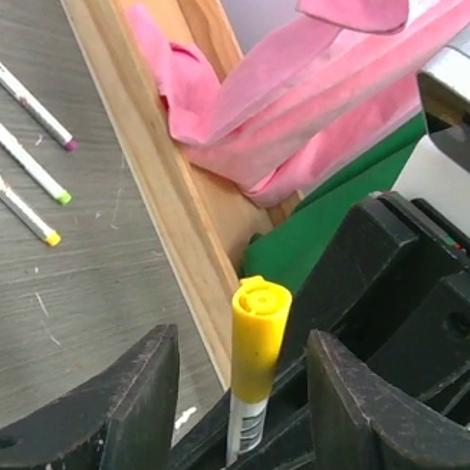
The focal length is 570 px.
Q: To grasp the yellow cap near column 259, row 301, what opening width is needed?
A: 0.4 inches
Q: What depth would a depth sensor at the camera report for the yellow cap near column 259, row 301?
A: 4.7 inches
